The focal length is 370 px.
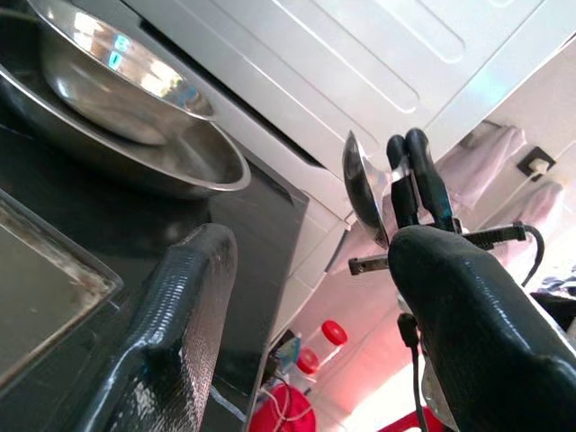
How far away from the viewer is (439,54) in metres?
0.481

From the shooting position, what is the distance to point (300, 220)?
1.426 ft

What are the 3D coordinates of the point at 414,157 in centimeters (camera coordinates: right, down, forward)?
(8.6, -4.3, 24.5)

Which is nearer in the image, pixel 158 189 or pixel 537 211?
pixel 158 189

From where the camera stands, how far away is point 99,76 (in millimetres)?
211

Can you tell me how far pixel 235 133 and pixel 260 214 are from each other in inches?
8.61

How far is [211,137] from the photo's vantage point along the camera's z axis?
12.72 inches

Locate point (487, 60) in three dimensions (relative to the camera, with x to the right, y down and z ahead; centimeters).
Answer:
(26.5, -21.3, 47.0)

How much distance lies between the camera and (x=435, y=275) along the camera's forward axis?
76 mm

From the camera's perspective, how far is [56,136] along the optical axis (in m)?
0.187

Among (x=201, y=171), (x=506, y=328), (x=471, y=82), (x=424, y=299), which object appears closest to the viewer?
(x=506, y=328)

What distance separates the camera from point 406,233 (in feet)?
0.309

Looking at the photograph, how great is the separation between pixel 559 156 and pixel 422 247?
1.241 metres

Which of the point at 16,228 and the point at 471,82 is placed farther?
the point at 471,82

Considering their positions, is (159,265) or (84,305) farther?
(84,305)

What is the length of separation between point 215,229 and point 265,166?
0.435 meters

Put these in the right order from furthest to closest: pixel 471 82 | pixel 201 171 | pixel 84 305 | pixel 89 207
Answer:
pixel 471 82
pixel 201 171
pixel 89 207
pixel 84 305

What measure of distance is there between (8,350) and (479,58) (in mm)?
563

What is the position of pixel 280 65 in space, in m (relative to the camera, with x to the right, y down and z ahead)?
(-0.013, -0.223, 0.510)

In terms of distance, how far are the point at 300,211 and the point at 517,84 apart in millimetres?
340

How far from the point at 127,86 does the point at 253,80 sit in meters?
0.329

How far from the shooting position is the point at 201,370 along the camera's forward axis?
0.231 feet

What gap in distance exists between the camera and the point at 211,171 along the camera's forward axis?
0.308m
